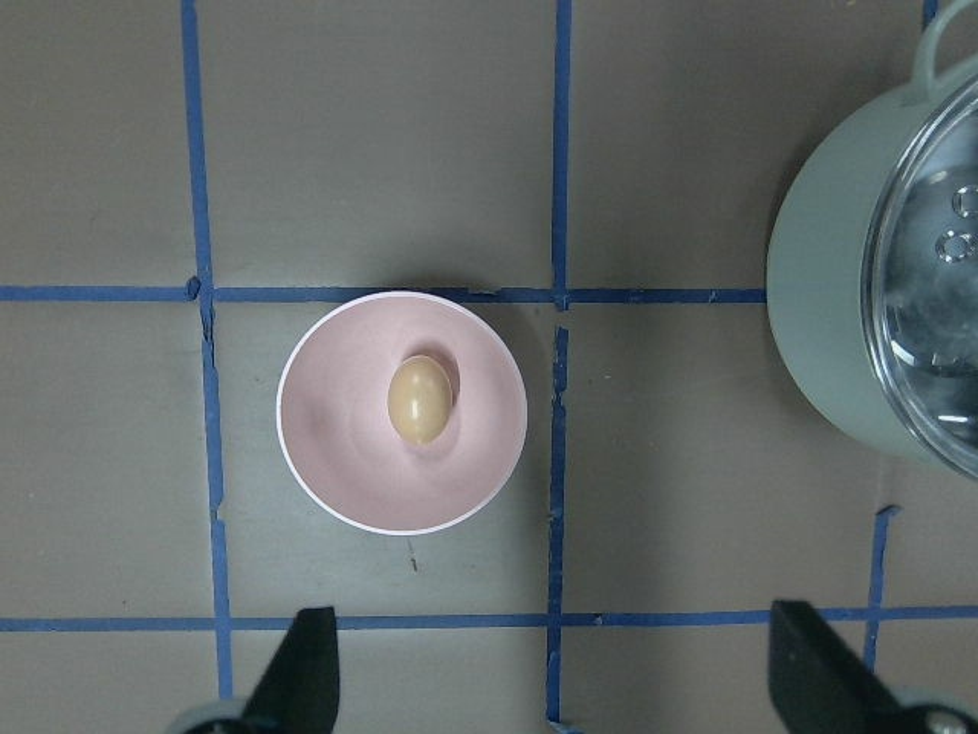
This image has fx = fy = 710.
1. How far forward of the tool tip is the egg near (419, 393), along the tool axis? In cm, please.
29.6 cm
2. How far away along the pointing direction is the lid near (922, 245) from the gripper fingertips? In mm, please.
298 mm
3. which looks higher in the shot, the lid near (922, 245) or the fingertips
the lid near (922, 245)
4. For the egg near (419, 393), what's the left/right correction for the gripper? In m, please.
left 0.062 m
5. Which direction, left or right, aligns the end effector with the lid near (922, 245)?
right
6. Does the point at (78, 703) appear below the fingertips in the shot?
yes
